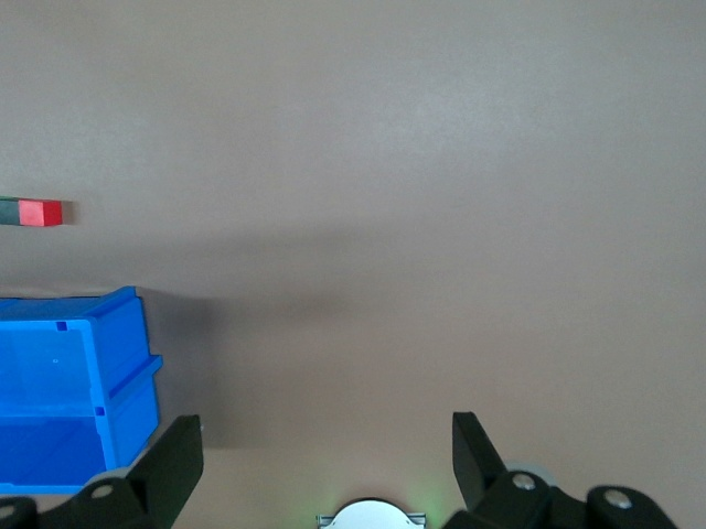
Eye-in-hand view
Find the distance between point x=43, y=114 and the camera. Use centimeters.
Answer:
60.7 centimeters
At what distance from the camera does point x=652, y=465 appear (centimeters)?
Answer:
67.9 centimeters
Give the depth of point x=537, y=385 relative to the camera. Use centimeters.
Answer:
65.8 centimeters
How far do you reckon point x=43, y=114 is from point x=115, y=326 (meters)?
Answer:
0.325 meters
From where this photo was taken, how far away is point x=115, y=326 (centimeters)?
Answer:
58.5 centimeters
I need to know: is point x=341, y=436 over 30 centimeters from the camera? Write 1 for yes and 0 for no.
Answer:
1
